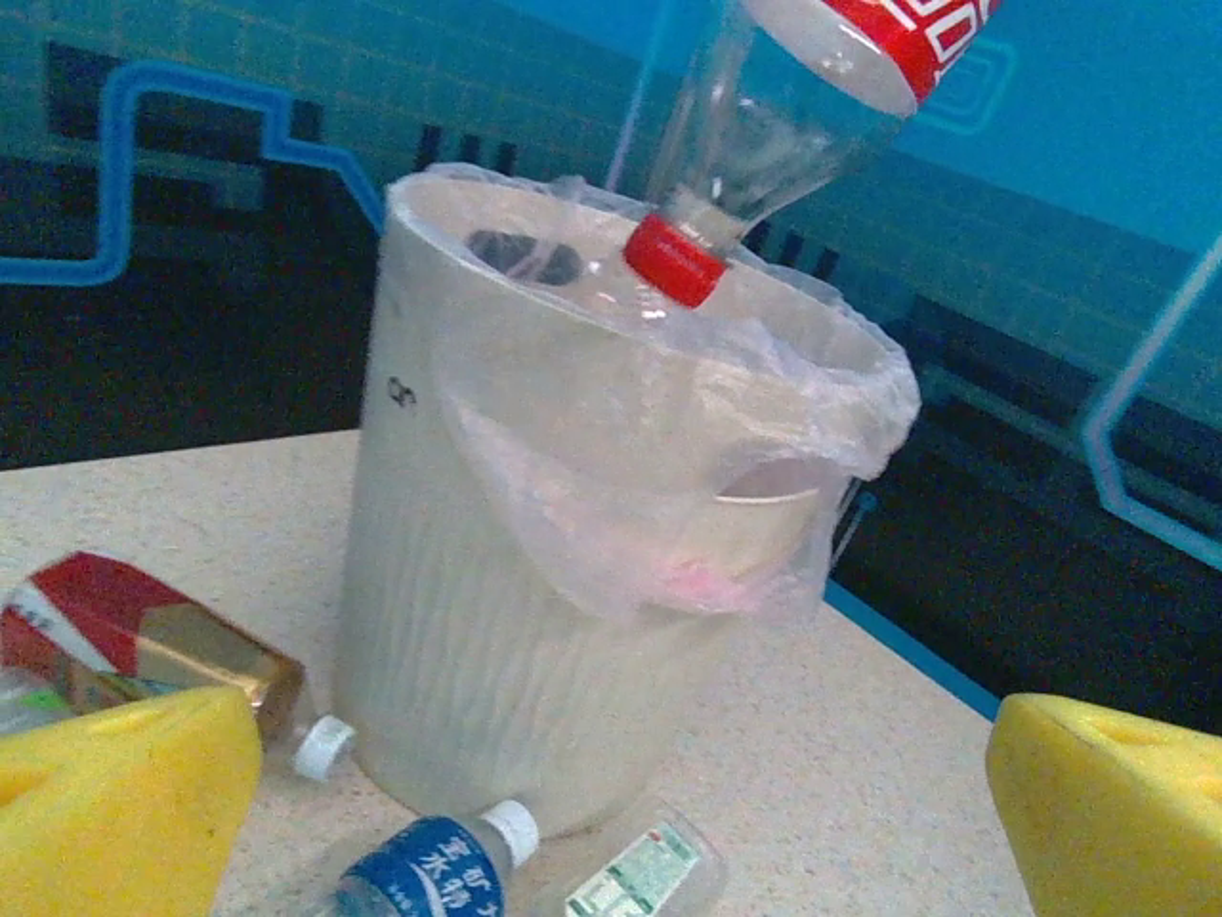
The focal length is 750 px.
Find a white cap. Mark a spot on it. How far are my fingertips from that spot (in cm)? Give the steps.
Where the fingertips would meet: at (621, 730), depth ≈ 9.3 cm
White cap: at (506, 816), depth ≈ 36.7 cm
Ahead = object depth − fingertip depth = 36.7 − 9.3 = 27.4 cm
Right of the fingertips ≈ -5.3 cm
Down from the fingertips ≈ 14.4 cm
Total distance = √(ahead² + right² + down²) = √(27.4² + (-5.3)² + 14.4²) = 31.4 cm
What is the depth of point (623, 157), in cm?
80.2
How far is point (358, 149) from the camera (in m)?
0.596
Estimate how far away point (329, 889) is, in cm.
35.5
